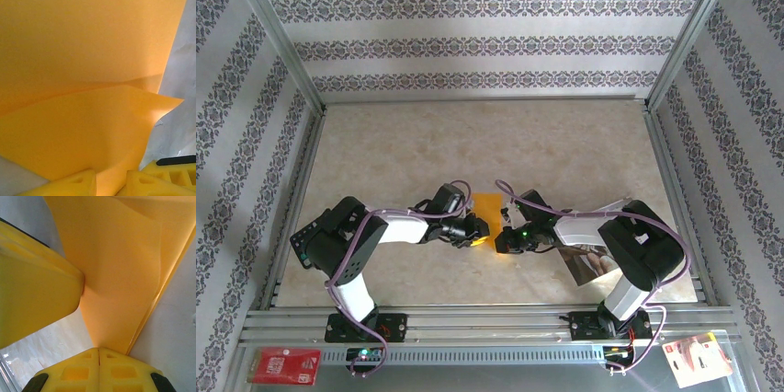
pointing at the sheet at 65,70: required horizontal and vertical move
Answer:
Left by 0.014 m, then up by 0.053 m
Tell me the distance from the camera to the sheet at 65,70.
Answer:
0.064 m
